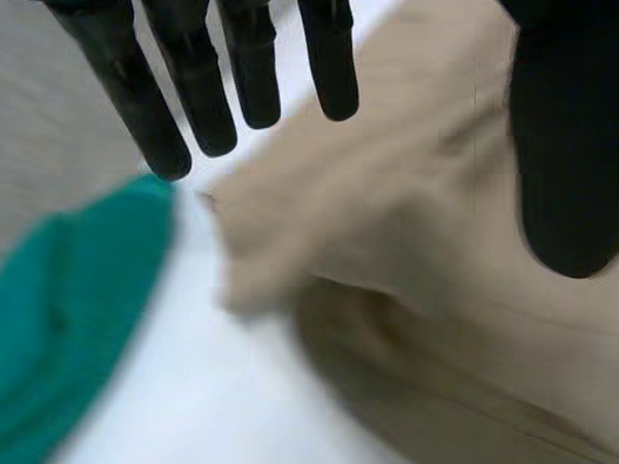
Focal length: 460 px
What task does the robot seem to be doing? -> It seems to be handling cloth, perhaps to pick it up or fold it.
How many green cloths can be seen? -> There is one green cloth.
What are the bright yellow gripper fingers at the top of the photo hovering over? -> The gripper fingers are black, not yellow, and they are over a white surface and tan cloth.
In this picture, how far from the camera is the green cloth at [56, 314]? Answer in a sentence. -> That's 34.8 cm.
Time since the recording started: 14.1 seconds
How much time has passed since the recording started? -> 14.1 seconds
Find the depth of pixel [324, 423]. Tell me briefly. -> Estimated at 22.4 cm.
How far does pixel [395, 425] lie from the point of view of this shot? Answer in a sentence. -> I'd estimate 20.4 cm.
Tell me if pixel [409, 362] is farther away than pixel [75, 221]. Answer yes or no. -> no
